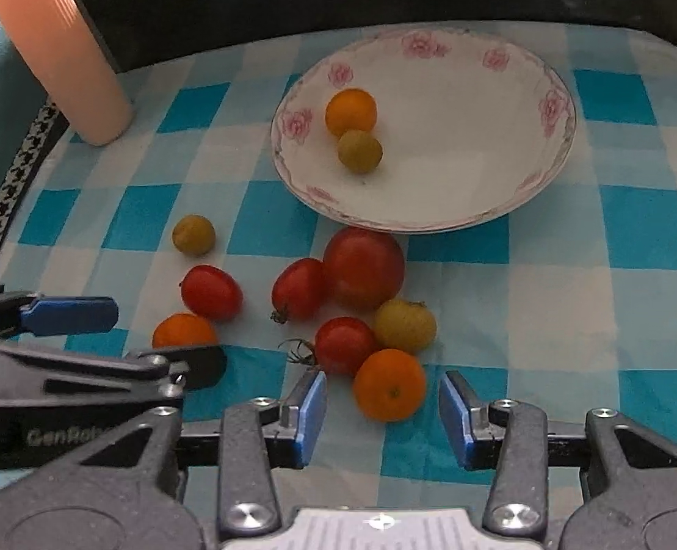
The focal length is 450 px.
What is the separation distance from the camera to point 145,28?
376mm

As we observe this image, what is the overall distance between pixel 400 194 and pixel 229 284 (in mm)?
109

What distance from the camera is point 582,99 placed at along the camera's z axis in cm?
26.9

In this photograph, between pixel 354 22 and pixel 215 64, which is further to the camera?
pixel 215 64

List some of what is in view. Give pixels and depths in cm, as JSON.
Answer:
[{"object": "big red tomato", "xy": [364, 268], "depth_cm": 21.6}, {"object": "lone green-yellow fruit", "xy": [194, 235], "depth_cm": 26.9}, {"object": "ribbed pink cup", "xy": [65, 50], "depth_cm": 27.8}, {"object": "white floral plate", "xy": [470, 157], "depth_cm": 25.9}, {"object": "small green-yellow fruit", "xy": [359, 151], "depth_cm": 25.8}, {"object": "orange fruit", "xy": [351, 113], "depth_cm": 26.8}]

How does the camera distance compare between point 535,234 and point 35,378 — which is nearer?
point 35,378

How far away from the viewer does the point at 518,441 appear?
7.7 centimetres

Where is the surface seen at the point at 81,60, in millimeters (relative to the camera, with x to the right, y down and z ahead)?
(-212, -172, 295)

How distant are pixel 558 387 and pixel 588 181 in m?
0.129

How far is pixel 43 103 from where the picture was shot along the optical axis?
356 mm

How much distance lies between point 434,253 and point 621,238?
0.355ft

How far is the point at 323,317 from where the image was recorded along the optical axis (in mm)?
240

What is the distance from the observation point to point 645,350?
0.187 metres

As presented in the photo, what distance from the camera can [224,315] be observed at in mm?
244

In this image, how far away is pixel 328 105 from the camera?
0.275 metres

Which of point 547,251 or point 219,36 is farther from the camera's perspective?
point 219,36

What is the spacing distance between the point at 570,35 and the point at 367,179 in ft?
0.710

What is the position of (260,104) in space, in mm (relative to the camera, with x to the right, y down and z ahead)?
(-64, -135, 342)
